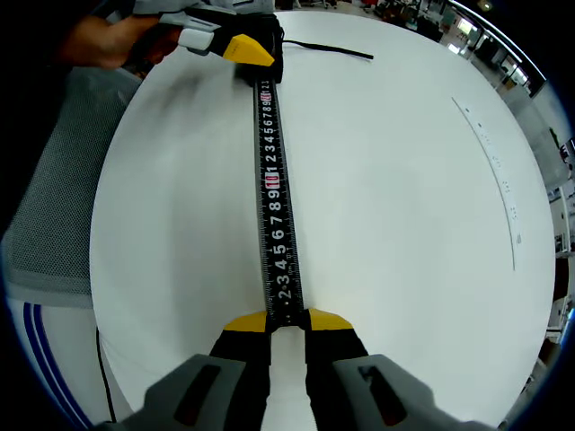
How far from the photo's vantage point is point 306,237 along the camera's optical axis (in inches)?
5.40

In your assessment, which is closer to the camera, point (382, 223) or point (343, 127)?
point (382, 223)

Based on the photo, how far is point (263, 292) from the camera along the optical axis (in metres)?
0.128

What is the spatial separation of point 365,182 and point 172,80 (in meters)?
0.333

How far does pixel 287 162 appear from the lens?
0.497 feet

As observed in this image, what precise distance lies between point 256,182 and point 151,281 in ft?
0.426

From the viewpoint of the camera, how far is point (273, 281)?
0.361 feet

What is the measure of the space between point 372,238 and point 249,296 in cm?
10.2

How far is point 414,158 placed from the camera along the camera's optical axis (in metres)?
0.151

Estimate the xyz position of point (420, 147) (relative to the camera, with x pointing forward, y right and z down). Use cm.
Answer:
(15.4, 13.8, -7.9)

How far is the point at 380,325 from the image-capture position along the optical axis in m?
0.119

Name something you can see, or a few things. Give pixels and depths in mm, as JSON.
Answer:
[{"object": "drawn blade", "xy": [271, 180], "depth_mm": 127}]

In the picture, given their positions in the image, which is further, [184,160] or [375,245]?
[184,160]

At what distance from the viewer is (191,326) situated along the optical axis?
0.403 ft

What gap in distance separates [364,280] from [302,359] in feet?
0.252

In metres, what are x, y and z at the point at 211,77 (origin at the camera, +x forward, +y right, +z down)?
(0.190, -0.109, -0.202)

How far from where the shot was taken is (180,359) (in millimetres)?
115
